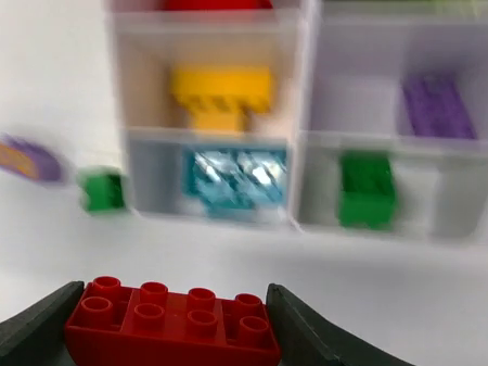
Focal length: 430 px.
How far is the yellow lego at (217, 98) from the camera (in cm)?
27.9
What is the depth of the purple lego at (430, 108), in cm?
22.6
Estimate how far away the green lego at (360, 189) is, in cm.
25.2
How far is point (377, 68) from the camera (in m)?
0.252
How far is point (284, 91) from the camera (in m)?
0.291
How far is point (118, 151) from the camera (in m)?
0.332
